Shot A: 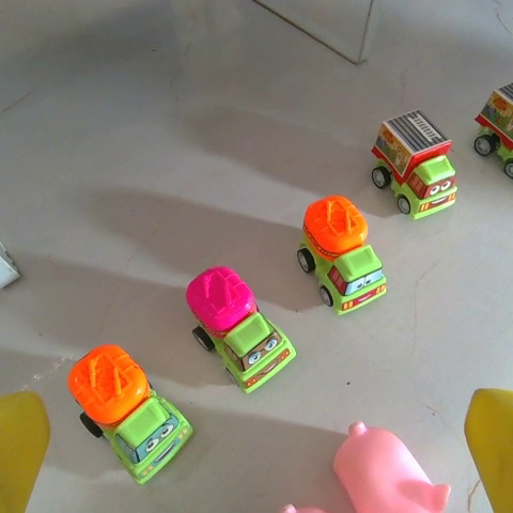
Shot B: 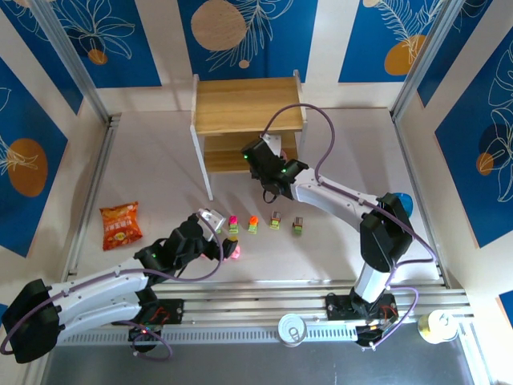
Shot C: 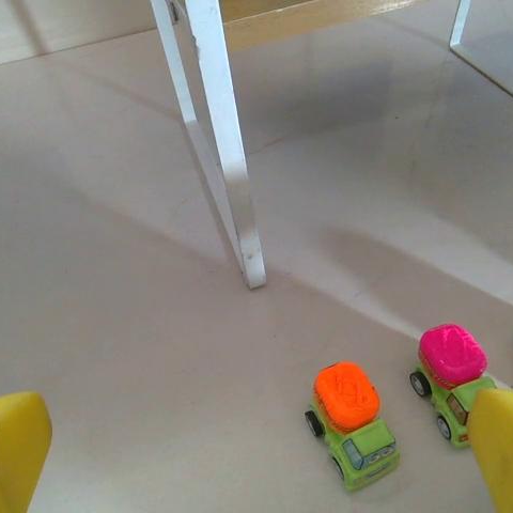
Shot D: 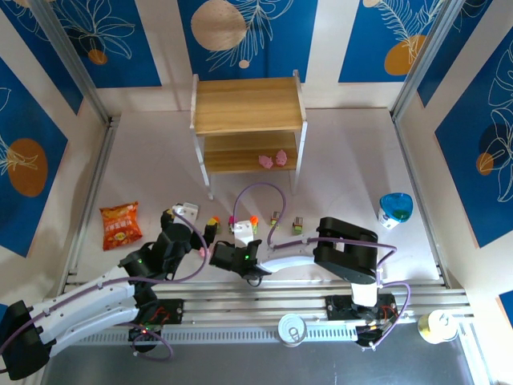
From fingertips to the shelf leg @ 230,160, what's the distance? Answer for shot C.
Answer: The shelf leg @ 230,160 sits 13.0 cm from the gripper's fingertips.
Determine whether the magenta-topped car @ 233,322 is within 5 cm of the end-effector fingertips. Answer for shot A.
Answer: nope
